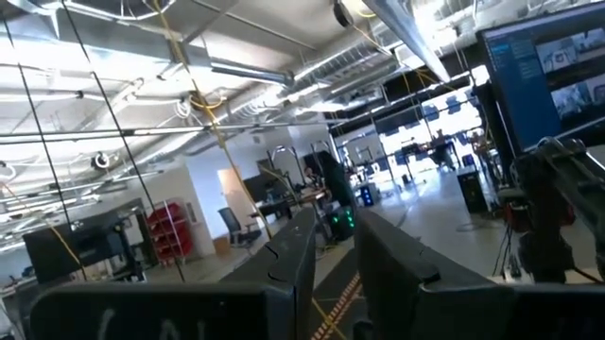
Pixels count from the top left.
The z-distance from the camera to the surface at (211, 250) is 18.4 feet.
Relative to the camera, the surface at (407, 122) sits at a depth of 18.0 feet.
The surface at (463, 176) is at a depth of 12.8 feet.
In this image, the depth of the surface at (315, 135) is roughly 19.0 feet.
